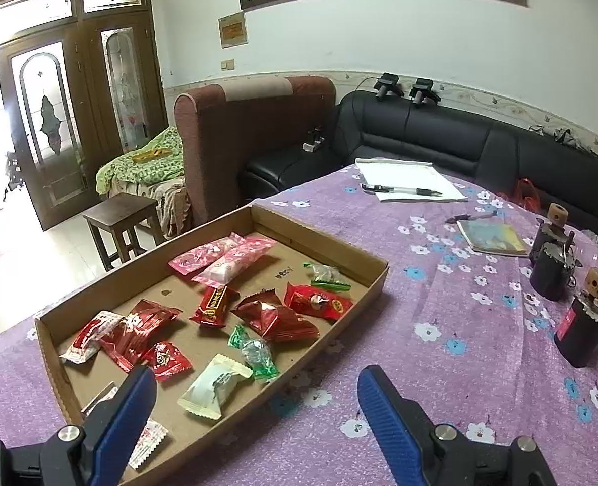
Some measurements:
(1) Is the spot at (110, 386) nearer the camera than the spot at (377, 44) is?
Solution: Yes
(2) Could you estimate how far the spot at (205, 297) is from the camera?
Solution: 27.5 centimetres
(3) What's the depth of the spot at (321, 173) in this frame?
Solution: 147.5 centimetres
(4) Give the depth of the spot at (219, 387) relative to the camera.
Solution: 19.5 centimetres
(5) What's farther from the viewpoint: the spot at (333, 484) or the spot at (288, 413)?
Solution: The spot at (288, 413)
